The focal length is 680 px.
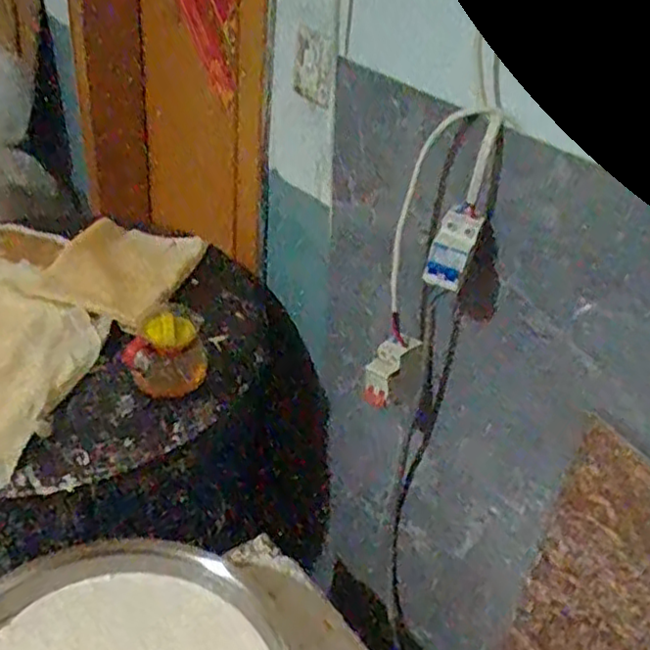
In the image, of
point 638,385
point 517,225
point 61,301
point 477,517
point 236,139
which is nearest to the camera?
point 638,385

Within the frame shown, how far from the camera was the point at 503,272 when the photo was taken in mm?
681

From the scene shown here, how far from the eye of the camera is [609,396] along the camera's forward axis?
61.6cm

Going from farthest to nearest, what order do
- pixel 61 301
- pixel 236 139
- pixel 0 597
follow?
pixel 236 139, pixel 61 301, pixel 0 597

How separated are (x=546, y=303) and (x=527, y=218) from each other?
8.3 centimetres

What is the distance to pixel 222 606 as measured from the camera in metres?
0.785

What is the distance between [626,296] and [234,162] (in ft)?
2.567

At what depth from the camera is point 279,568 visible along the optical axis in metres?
0.961

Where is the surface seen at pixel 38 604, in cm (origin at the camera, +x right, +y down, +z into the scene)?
(-32.8, 32.0, 78.5)

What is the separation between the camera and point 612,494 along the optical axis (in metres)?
0.642

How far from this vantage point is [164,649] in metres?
0.742

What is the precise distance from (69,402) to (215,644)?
0.334 metres

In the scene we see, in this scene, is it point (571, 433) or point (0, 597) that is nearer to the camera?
point (571, 433)

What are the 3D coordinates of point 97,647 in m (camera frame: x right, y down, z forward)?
(-0.244, 0.346, 0.735)

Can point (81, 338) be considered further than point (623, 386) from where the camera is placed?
Yes

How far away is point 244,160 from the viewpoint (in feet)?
3.910

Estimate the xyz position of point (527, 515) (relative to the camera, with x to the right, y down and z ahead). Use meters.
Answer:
(0.228, 0.215, 0.772)

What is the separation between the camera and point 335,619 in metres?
0.883

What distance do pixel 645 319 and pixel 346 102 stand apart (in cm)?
47.4

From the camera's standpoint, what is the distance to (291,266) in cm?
117.4

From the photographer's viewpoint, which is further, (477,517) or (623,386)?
(477,517)

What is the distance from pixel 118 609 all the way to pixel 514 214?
0.605 meters

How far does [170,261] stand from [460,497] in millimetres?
580
